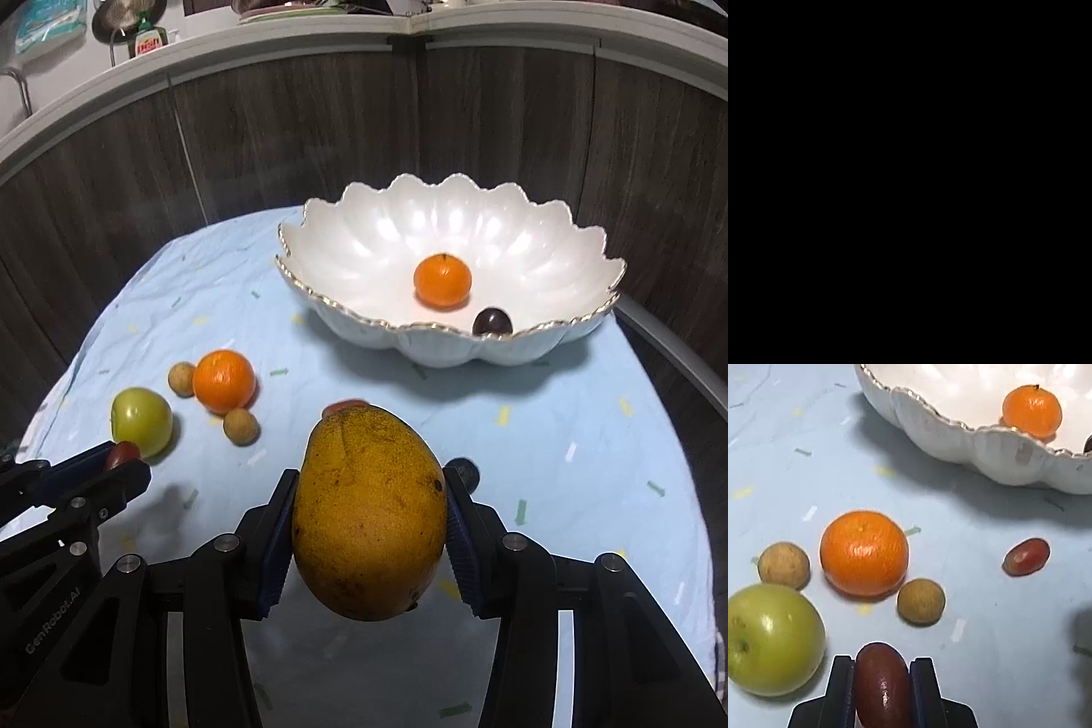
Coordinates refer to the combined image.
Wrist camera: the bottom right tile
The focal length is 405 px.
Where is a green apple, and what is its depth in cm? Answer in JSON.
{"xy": [769, 640], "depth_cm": 15.1}
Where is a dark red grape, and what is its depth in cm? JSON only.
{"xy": [882, 704], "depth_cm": 10.3}
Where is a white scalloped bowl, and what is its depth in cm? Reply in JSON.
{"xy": [951, 435], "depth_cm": 21.6}
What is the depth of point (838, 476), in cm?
27.6
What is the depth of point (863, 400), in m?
0.34
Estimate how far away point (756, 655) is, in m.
0.15
